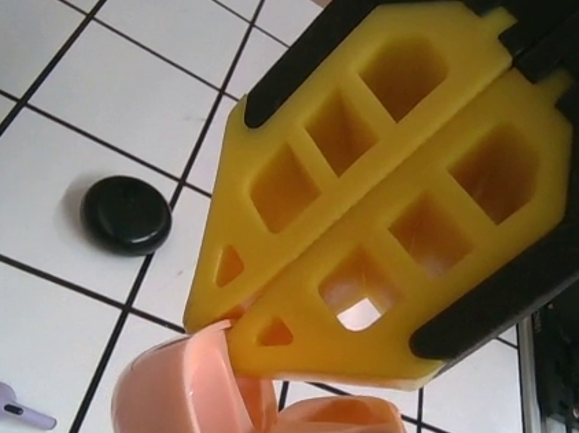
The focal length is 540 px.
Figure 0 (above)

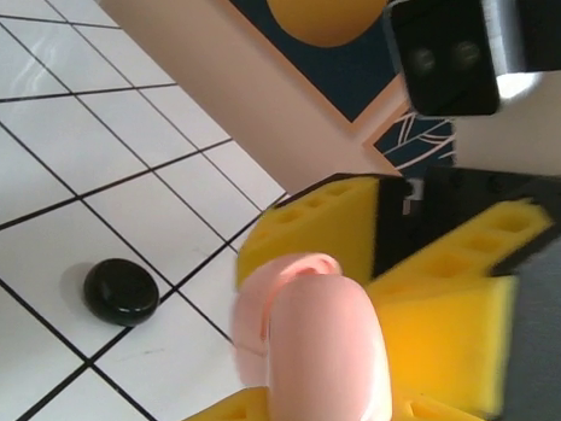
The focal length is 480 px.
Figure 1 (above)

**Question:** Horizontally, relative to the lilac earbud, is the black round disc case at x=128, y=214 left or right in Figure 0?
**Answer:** right

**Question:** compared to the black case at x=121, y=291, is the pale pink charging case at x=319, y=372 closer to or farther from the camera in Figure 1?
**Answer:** closer

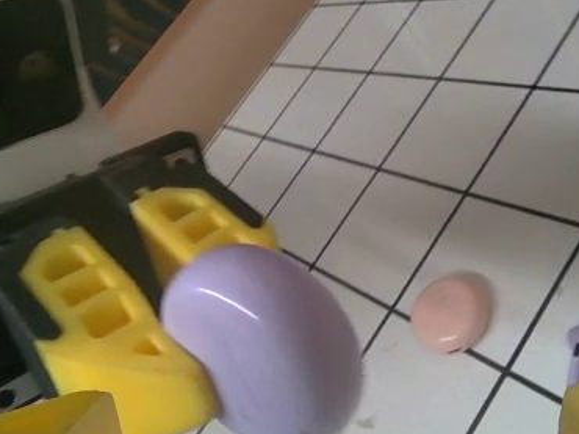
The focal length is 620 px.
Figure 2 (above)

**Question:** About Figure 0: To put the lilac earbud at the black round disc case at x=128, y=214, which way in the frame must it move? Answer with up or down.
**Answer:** up

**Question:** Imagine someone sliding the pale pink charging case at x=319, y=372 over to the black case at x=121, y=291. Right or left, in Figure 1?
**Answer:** left

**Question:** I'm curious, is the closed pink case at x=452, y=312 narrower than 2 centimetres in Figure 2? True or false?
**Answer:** false

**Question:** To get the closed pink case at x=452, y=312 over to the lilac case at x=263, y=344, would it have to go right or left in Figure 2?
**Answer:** left

